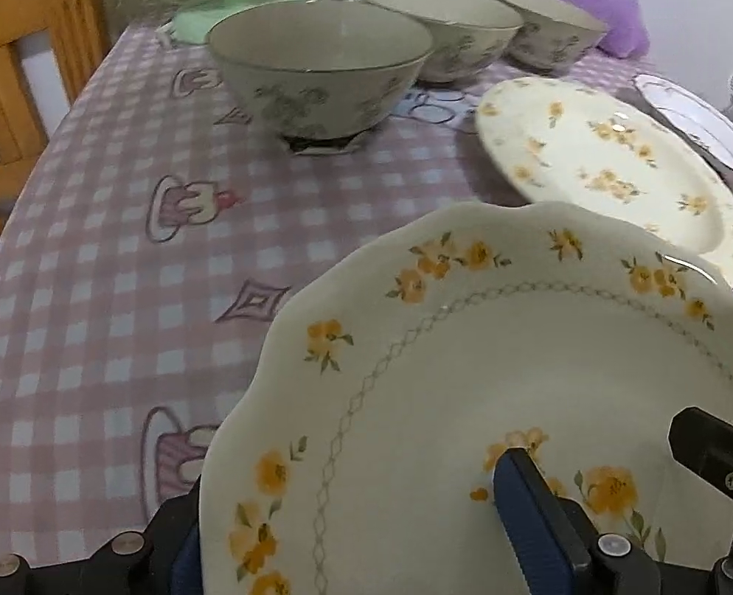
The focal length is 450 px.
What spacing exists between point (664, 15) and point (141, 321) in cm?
84.2

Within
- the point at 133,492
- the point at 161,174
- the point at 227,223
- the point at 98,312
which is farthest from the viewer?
the point at 161,174

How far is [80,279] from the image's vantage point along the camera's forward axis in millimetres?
194

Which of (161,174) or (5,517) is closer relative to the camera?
(5,517)

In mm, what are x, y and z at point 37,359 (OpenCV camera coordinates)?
(-151, 25, 167)

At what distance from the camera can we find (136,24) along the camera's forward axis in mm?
412

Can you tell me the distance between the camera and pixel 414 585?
9.7 cm

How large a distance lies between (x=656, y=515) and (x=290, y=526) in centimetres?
11.4

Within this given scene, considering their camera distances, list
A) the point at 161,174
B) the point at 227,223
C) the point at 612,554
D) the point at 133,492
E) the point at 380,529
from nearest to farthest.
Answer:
the point at 612,554 → the point at 380,529 → the point at 133,492 → the point at 227,223 → the point at 161,174

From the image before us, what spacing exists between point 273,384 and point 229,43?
0.707ft

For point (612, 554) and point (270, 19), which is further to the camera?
point (270, 19)

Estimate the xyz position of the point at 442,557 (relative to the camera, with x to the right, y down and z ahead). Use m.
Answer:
(0.020, 0.067, 0.103)

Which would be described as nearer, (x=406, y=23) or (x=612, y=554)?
(x=612, y=554)

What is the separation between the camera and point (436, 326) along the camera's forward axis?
0.14 meters

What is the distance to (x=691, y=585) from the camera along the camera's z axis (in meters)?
0.06

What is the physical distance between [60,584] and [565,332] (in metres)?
0.16

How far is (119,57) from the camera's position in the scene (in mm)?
354

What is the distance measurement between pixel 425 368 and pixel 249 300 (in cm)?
9.8

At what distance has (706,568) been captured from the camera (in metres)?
0.10

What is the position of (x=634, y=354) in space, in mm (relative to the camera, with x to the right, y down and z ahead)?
(97, 19, 143)

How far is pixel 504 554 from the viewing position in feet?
0.34

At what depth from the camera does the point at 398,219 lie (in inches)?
9.23

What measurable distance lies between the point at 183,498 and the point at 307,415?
0.04m
